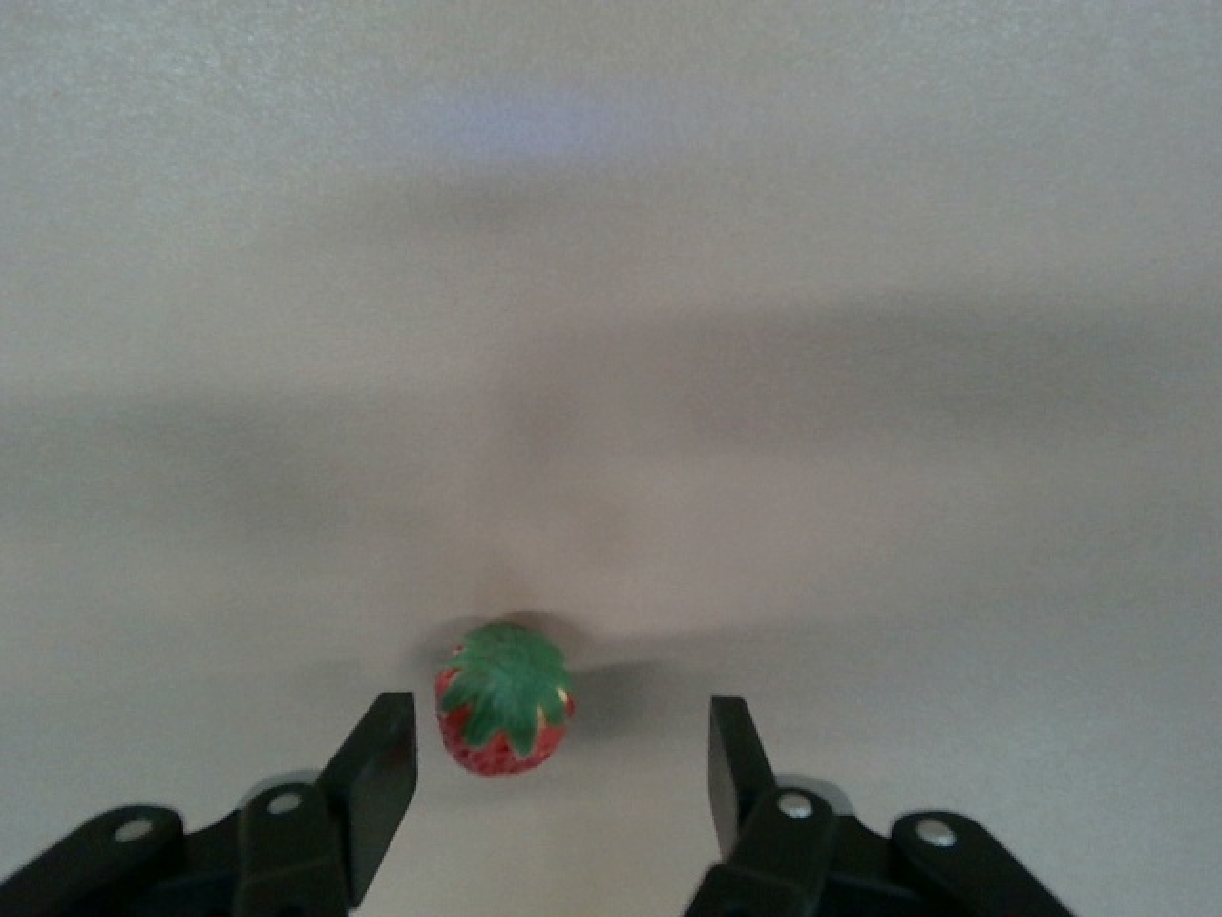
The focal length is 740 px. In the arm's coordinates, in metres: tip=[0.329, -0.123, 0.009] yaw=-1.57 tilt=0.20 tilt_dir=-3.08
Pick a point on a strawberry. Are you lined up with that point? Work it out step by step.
Strawberry: pixel (503, 686)
Where the gripper would land: (567, 730)
Gap right in the picture ≈ -0.014 m
Gap up in the picture ≈ 0.013 m
Picture right, in the arm's axes = (cos(yaw), sin(yaw)) = (cos(-1.57), sin(-1.57)) = (0.001, -1.000)
Picture up, in the arm's axes = (-sin(yaw), cos(yaw)) = (1.000, 0.001)
Move = gap right * picture right + gap up * picture up = -0.014 * (0.001, -1.000) + 0.013 * (1.000, 0.001) = (0.013, 0.014) m
Target = tip + move = (0.329, -0.123) + (0.013, 0.014) = (0.342, -0.109) m
Length of the move = sqrt(0.013^2 + 0.014^2) = 0.019 m
Lined up (within 0.02 m)? 0.019 < 0.02, so yes
